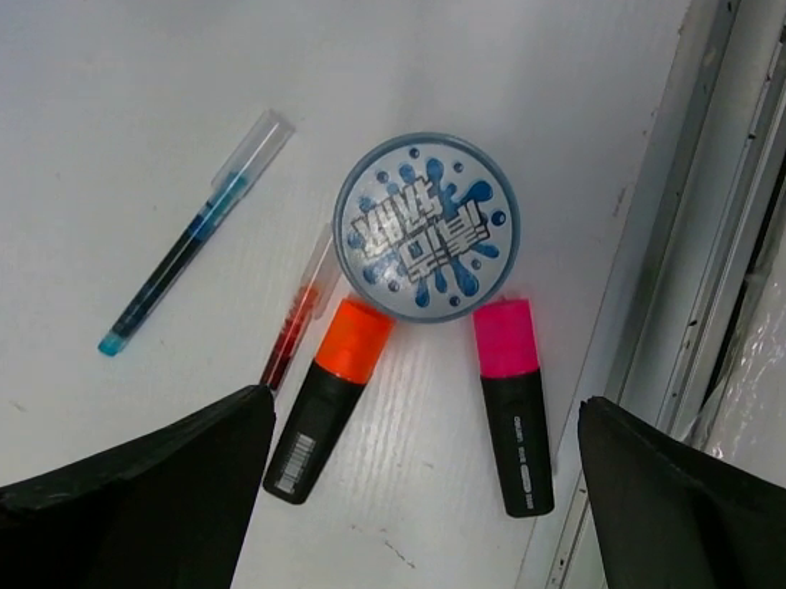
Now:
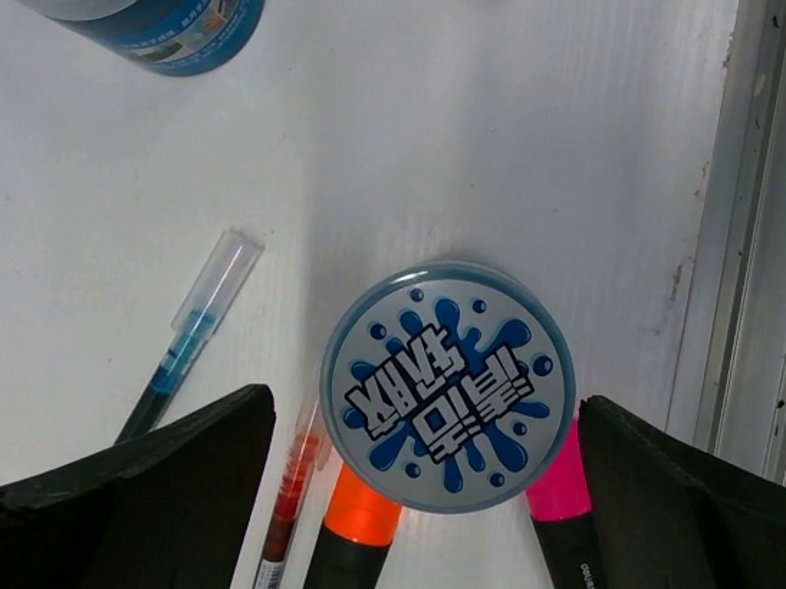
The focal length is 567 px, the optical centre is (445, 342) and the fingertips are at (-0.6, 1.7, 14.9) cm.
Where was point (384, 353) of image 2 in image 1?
[384, 193]
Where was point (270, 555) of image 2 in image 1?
[267, 382]
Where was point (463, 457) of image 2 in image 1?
[432, 281]
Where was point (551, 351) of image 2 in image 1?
[505, 208]
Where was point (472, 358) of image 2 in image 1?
[448, 206]
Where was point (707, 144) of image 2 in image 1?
[657, 93]
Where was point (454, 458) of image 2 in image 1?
[425, 281]
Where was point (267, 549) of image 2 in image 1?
[266, 378]
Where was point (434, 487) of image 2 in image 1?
[408, 301]
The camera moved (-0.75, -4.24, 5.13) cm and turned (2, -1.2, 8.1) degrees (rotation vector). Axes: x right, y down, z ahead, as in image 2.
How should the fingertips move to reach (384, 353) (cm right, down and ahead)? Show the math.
Same point in image 1: (384, 193)
Lens distortion: small
Without the rotation = (384, 193) rotated by (-2, 1.2, -8.1) degrees = (378, 223)
Parallax in y = 223 - 353 = -130 px
Pixels from centre = 223 - 342 = -119 px
Depth = (focal length × move down - pixels from centre × move ahead) / parallax = (567 × (-4.24) - (-119) × 5.13) / (-130) = (-2404.08 - (-610.47)) / (-130) = -1793.61 / (-130) = 13.8 cm
Right of the camera = (x - centre x) × depth / focal length = (384 - 445) × 13.8 / 567 = -1.5 cm
Down from the camera = (y - centre y) × depth / focal length = (353 - 342) × 13.8 / 567 = 0.3 cm
From the fingertips = (right, down, depth) - fingertips = (-1.5, 0.3, 13.8) - (-0.6, 1.7, 14.9) = (-0.9, -1.4, -1.1) cm
Between the fingers? maybe
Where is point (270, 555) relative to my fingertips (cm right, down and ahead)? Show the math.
Same point in image 1: (267, 382)
Lens distortion: small
Without the rotation = (267, 382) rotated by (-2, 1.2, -8.1) degrees = (288, 425)
Parallax in y = 425 - 555 = -130 px
Pixels from centre = 425 - 342 = 83 px
Depth = (focal length × move down - pixels from centre × move ahead) / parallax = (567 × (-4.24) - 83 × 5.13) / (-130) = (-2404.08 - 425.79) / (-130) = -2829.87 / (-130) = 21.8 cm
Right of the camera = (x - centre x) × depth / focal length = (270 - 445) × 21.8 / 567 = -6.7 cm
Down from the camera = (y - centre y) × depth / focal length = (555 - 342) × 21.8 / 567 = 8.2 cm
From the fingertips = (right, down, depth) - fingertips = (-6.7, 8.2, 21.8) - (-0.6, 1.7, 14.9) = (-6.1, 6.5, 6.9) cm
Between the fingers? no
